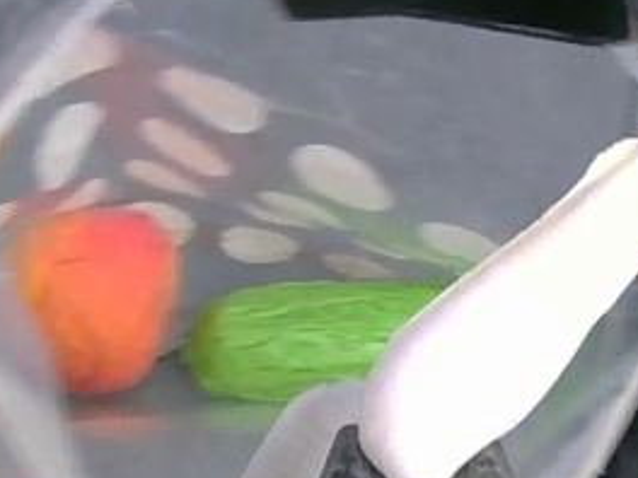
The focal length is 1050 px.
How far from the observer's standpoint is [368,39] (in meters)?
0.533

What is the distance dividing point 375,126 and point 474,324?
15.27 inches

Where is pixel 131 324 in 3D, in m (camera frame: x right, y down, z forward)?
(-0.062, 0.029, 0.359)

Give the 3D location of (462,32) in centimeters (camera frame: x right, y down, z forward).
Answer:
(7.7, -10.9, 55.6)

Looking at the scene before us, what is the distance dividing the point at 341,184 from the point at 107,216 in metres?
0.139

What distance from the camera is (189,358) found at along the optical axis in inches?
15.51

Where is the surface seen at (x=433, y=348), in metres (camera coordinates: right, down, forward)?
(0.014, 0.013, 0.123)

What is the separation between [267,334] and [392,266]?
100 mm

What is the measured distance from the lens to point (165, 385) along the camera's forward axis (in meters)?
0.412

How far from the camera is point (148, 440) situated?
39.9cm

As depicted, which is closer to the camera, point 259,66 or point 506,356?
point 506,356

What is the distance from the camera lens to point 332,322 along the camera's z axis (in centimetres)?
38.8

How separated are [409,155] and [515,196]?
0.187ft

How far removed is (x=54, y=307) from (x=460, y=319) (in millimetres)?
256

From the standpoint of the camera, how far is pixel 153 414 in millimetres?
405

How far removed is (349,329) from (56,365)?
10.3 cm

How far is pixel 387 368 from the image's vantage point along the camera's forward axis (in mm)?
124

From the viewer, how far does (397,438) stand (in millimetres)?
118

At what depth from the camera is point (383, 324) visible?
393 millimetres
